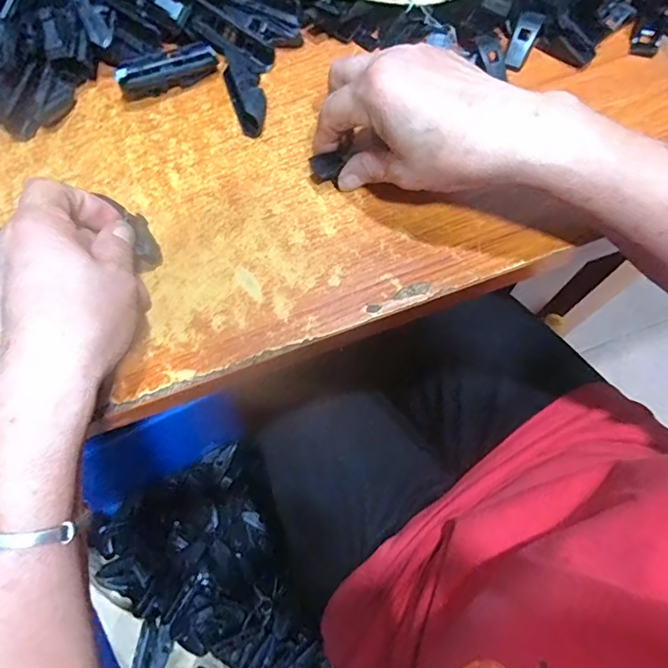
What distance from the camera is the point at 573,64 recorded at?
35.4 centimetres

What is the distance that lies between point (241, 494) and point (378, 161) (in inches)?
23.29

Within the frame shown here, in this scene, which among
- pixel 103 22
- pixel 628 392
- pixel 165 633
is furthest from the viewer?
pixel 628 392

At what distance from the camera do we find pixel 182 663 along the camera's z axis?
0.64 meters

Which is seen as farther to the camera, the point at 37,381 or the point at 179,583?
the point at 179,583

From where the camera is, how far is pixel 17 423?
0.20 metres

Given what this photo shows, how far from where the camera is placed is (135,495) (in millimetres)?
786

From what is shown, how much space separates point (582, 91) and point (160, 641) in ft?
2.57

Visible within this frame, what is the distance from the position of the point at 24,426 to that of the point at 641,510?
0.29 m

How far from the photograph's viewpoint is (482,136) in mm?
239

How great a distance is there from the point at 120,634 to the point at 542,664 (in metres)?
0.66

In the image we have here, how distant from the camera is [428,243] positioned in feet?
1.01

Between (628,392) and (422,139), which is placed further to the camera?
(628,392)

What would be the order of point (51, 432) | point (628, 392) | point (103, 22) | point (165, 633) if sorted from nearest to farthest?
point (51, 432)
point (103, 22)
point (165, 633)
point (628, 392)

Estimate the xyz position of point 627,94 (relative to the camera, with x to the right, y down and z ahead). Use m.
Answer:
(0.211, -0.172, 0.343)

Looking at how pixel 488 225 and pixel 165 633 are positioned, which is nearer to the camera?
pixel 488 225

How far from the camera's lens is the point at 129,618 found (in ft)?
2.18

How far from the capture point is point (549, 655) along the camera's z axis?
20.3 centimetres

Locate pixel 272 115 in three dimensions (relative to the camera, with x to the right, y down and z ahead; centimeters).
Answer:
(-4.5, -16.2, 35.2)

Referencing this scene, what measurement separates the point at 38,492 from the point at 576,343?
36.72 inches

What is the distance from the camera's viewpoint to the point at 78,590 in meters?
0.21

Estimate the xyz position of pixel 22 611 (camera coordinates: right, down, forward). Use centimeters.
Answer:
(-12.2, 10.8, 18.5)

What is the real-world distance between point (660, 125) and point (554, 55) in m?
0.09
